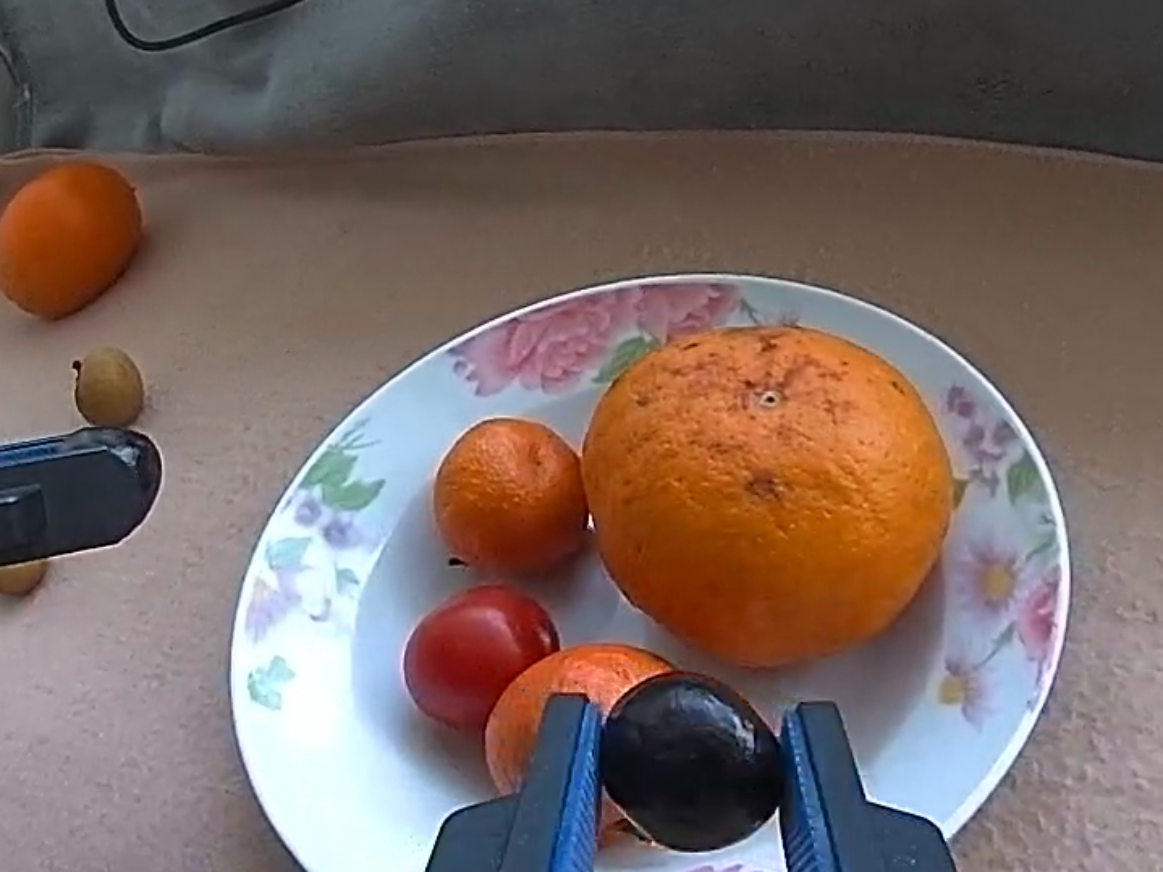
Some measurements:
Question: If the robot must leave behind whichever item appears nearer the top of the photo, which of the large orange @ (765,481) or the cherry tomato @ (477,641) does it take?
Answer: The cherry tomato.

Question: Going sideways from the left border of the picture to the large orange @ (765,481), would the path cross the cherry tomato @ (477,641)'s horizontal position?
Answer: Yes.

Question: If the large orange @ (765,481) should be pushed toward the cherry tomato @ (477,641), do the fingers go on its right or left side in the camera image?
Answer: Right.

